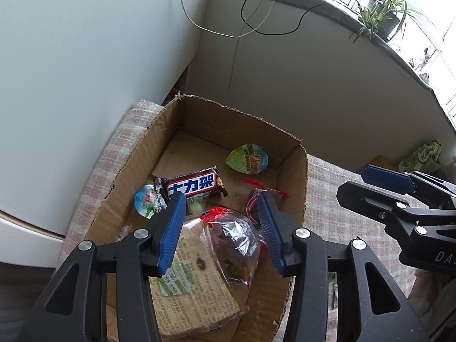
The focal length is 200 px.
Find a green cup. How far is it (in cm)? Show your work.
Pixel: (247, 159)
Endpoints: (233, 149), (264, 170)
Span in pixels = sqrt((264 - 233)^2 + (170 - 149)^2) = 37 px
Real span ≈ 4.7 cm
Depth = focal length * real span / span in pixels = 200 * 4.7 / 37 = 25.4 cm
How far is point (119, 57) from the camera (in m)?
0.203
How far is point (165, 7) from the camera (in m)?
0.251
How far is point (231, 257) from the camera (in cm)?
15.8
